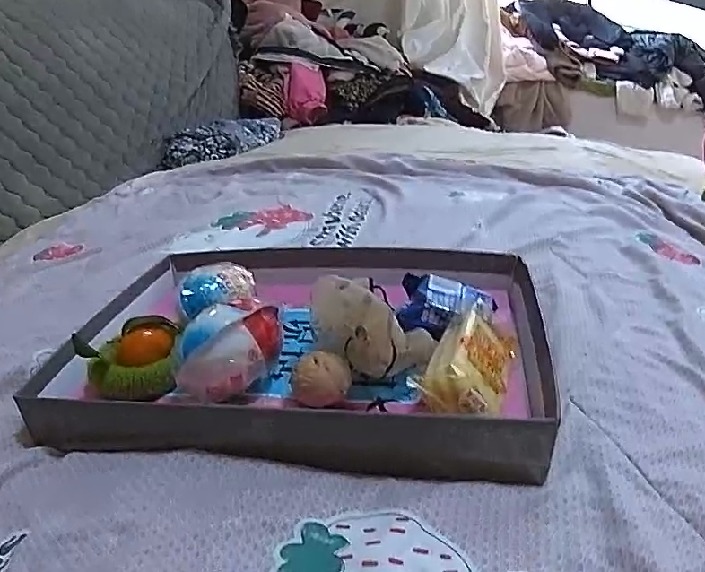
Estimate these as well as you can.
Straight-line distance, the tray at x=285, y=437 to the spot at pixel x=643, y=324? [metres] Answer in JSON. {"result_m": 0.285}
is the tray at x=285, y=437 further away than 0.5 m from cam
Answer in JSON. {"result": false}
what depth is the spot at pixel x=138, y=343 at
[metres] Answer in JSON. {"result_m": 0.320}
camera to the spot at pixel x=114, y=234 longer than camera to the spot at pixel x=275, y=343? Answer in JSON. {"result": true}
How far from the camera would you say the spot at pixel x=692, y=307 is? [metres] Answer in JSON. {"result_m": 0.399}
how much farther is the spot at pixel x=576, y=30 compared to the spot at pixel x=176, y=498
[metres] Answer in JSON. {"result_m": 2.409}
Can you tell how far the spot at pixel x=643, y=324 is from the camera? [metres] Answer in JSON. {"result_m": 0.376}
